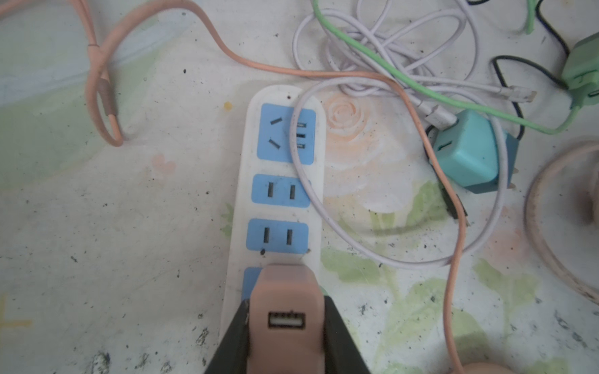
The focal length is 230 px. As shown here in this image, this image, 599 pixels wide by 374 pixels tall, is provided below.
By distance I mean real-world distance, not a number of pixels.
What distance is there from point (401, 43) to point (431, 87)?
48 millimetres

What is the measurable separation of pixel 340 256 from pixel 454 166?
0.322 ft

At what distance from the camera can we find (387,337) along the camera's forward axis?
0.516ft

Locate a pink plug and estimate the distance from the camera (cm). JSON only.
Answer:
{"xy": [285, 325], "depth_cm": 7.8}

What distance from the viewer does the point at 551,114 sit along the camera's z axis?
8.44 inches

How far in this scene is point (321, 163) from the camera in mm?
137

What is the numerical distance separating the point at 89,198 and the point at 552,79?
1.252 feet

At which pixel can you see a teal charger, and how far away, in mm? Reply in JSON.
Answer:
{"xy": [467, 155], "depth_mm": 157}

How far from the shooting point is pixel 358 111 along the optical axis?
7.10 inches

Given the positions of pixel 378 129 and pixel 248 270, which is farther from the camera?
pixel 378 129

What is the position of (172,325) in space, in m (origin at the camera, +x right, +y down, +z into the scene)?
(-0.077, 0.078, 0.134)

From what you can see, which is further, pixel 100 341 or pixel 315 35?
pixel 315 35

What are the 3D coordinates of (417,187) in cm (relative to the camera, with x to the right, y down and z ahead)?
(8.9, 0.0, 17.9)

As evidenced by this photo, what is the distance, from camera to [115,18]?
0.16m

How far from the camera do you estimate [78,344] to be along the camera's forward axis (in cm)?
12.4

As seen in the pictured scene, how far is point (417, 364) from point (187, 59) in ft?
0.84

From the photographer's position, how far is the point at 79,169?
0.14m

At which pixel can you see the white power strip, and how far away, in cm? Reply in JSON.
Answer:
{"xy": [311, 213], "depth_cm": 13.2}

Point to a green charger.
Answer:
(594,72)

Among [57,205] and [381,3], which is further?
[381,3]

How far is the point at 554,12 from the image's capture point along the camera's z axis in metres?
0.24
